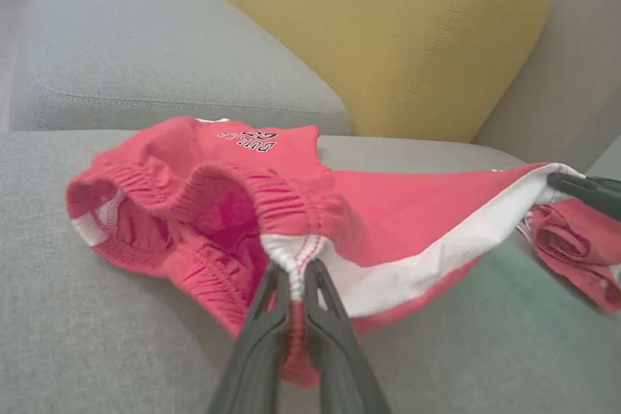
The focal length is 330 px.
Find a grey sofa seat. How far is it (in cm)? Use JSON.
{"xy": [145, 52], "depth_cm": 50.6}
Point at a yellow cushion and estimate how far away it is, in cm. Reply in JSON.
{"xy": [418, 44], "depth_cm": 58.2}
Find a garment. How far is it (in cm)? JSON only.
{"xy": [211, 196], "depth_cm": 14.5}
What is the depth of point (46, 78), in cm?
42.9
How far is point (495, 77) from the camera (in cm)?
66.5
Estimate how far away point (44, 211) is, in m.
0.22
